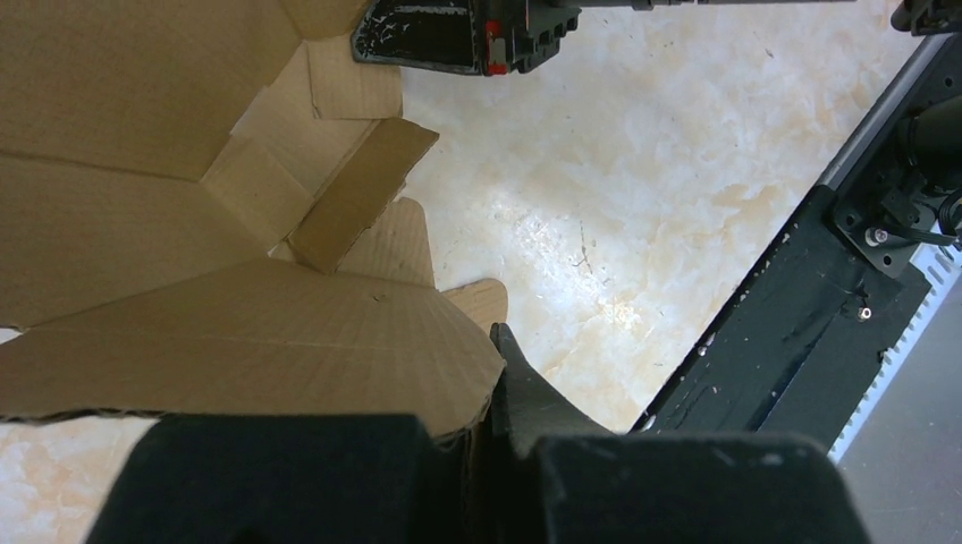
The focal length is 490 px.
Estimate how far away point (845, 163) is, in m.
0.342
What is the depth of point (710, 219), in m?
0.318
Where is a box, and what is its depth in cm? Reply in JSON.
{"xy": [209, 146], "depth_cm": 24.1}
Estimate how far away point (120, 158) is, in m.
0.190
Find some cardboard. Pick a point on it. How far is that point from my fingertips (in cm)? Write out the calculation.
Where the fingertips would meet: pixel (489, 335), depth ≈ 14.9 cm
Cardboard: pixel (355, 90), depth ≈ 26.3 cm
Ahead = object depth - fingertip depth = 26.3 - 14.9 = 11.4 cm
Right of the fingertips ≈ -7.2 cm
Down from the fingertips ≈ -11.7 cm
Straight-line distance = sqrt(ahead^2 + right^2 + down^2) = sqrt(11.4^2 + (-7.2)^2 + (-11.7)^2) = 17.9 cm
